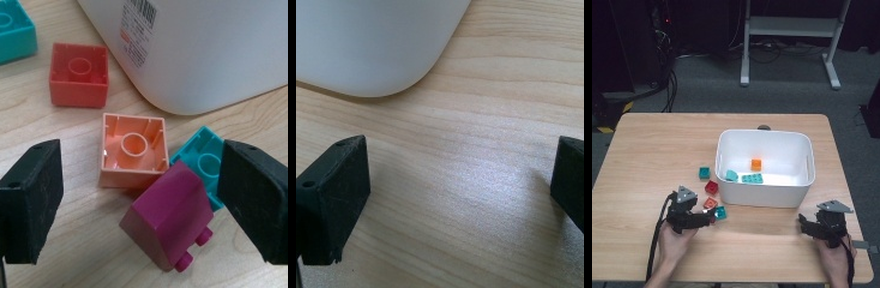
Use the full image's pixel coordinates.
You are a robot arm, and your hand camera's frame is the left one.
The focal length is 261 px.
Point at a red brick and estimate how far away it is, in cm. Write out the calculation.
Pixel: (79, 75)
Endpoints: (77, 106), (81, 45)
Size in pixels = √((81 - 77)² + (106 - 45)²) = 61 px
Physical size ≈ 3.6 cm
Depth = focal length × physical size / size in pixels = 261 × 3.6 / 61 = 15.4 cm
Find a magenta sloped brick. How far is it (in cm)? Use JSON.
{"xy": [168, 212], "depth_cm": 10.2}
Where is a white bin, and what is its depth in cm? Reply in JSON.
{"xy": [245, 48], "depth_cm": 11.1}
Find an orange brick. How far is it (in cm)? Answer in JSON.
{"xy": [133, 149], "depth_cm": 13.2}
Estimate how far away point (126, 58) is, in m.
0.150
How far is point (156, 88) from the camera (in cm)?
14.1
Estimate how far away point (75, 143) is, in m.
0.147
